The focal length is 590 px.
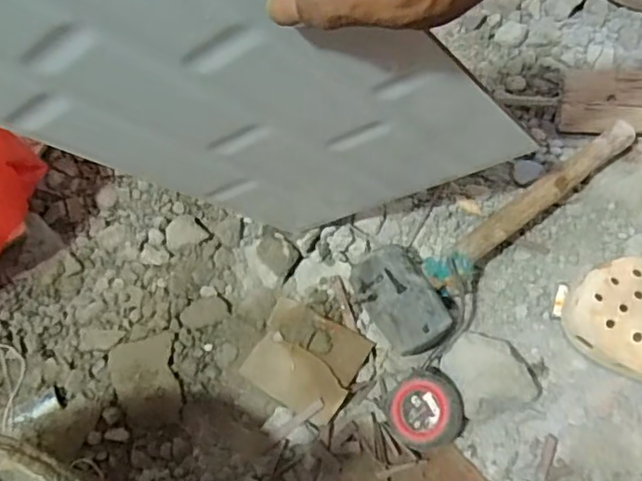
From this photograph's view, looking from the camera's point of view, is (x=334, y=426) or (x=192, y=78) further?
(x=334, y=426)

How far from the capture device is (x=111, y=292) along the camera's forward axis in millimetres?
584

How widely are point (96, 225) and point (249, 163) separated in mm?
234

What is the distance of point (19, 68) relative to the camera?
32.3 cm

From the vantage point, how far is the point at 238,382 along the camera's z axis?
1.841ft

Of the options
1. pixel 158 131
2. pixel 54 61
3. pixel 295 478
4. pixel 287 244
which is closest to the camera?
pixel 54 61

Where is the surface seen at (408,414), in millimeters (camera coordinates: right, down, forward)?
(74, 146, 499)

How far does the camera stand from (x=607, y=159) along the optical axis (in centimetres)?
54.6

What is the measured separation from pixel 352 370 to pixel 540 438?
0.575 ft

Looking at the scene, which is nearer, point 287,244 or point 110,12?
point 110,12

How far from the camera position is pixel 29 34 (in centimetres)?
29.7

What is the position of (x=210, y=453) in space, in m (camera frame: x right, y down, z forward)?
(-0.097, 0.188, 0.543)

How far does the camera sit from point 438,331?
50.1cm

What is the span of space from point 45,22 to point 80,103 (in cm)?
7.3

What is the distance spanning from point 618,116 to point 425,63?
327mm

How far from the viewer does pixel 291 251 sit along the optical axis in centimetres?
57.8

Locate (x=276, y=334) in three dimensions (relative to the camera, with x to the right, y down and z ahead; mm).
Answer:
(-42, 89, 573)

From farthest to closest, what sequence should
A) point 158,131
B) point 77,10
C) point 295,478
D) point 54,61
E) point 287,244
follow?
point 287,244
point 295,478
point 158,131
point 54,61
point 77,10

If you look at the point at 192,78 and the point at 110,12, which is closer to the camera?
the point at 110,12

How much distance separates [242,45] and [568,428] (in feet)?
1.386

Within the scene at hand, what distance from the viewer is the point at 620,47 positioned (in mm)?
603

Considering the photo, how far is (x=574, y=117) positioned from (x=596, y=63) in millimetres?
92

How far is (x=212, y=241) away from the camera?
600 mm
